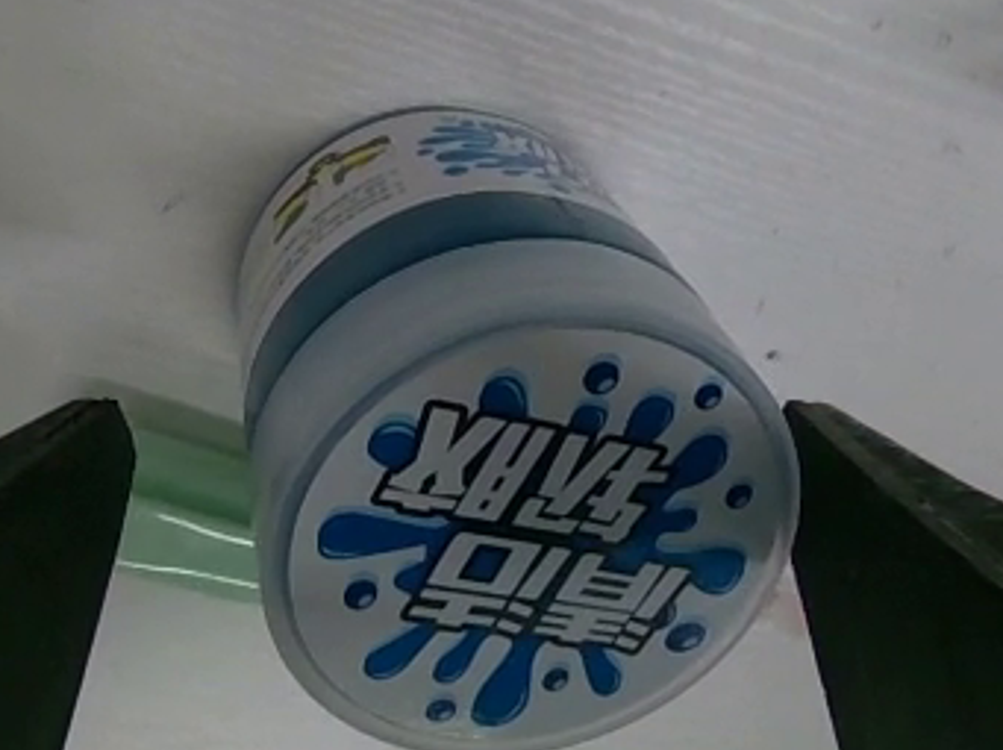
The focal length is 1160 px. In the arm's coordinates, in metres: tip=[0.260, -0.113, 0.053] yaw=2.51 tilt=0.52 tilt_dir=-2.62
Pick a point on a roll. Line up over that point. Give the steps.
Roll: pixel (501, 463)
Going straight down, the gripper lands at: (448, 423)
Gap right in the image ≈ 0.001 m
Gap up in the image ≈ 0.008 m (measured parallel to the ground, though from here the point appears below the landing spot)
Image right, in the arm's axes = (cos(yaw), sin(yaw)) = (cos(2.51), sin(2.51)) = (-0.807, 0.590)
Image up, in the arm's axes = (-sin(yaw), cos(yaw)) = (-0.590, -0.807)
Move = gap right * image right + gap up * image up = 0.001 * (-0.807, 0.590) + 0.008 * (-0.590, -0.807) = (-0.006, -0.006) m
New position = tip + move = (0.260, -0.113) + (-0.006, -0.006) = (0.254, -0.119) m
Length of the move = sqrt((-0.006)^2 + (-0.006)^2) = 0.008 m
Lined up before the move (within 0.02 m)? 0.008 < 0.02, so yes
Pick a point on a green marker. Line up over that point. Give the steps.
Green marker: pixel (169, 530)
Going straight down, the gripper lands at: (448, 423)
Gap right in the image ≈ -0.040 m
Gap up in the image ≈ -0.040 m
Image right, in the arm's axes = (cos(yaw), sin(yaw)) = (cos(2.51), sin(2.51)) = (-0.807, 0.590)
Image up, in the arm's axes = (-sin(yaw), cos(yaw)) = (-0.590, -0.807)
Move = gap right * image right + gap up * image up = -0.040 * (-0.807, 0.590) + (-0.040) * (-0.590, -0.807) = (0.056, 0.009) m
New position = tip + move = (0.260, -0.113) + (0.056, 0.009) = (0.316, -0.104) m
Length of the move = sqrt(0.056^2 + 0.009^2) = 0.057 m
Lined up before the move (within 0.02 m)? 0.057 >= 0.02, so no
